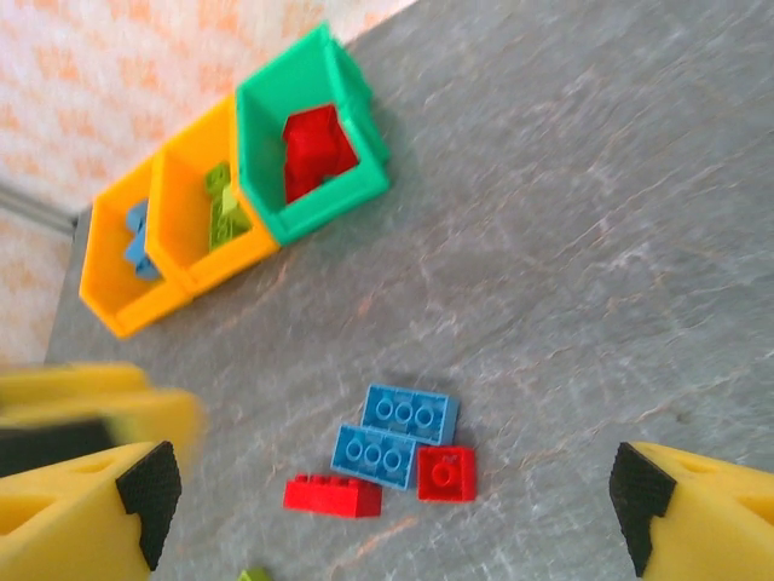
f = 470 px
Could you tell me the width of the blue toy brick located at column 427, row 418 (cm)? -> 3.0 cm
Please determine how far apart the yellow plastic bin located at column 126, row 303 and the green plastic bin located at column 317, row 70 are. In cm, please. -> 34.0 cm
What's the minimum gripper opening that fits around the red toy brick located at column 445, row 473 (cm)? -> 3.6 cm
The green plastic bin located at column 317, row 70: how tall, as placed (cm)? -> 8.0 cm
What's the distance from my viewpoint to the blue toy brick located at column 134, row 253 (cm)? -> 55.1 cm
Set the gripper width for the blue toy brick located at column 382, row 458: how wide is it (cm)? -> 3.5 cm
